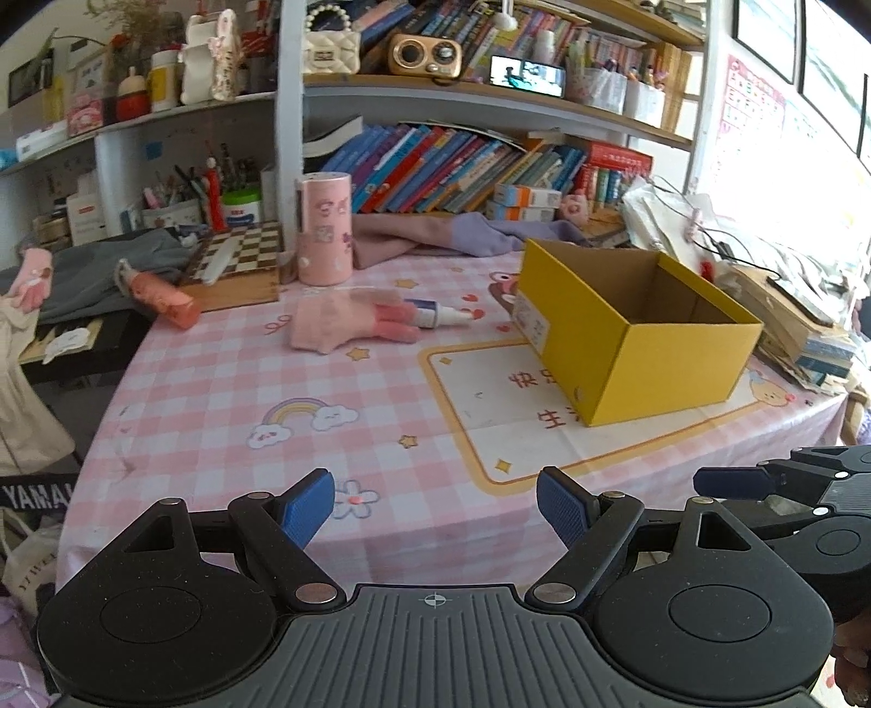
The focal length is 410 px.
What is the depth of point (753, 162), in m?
1.108
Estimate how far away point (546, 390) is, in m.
0.416
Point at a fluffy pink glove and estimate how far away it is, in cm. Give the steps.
Position in the image: (331, 318)
Edges: (288, 326), (416, 310)
Apparent span = sqrt((416 - 288)^2 + (326 - 310)^2) = 129 px
Physical span ≈ 14.5 cm
Depth = focal length * physical span / apparent span = 410 * 14.5 / 129 = 46.1 cm
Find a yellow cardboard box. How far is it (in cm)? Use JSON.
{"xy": [633, 335], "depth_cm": 31.1}
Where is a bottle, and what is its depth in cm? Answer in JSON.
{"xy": [155, 293], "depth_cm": 42.8}
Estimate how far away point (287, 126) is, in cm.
55.5
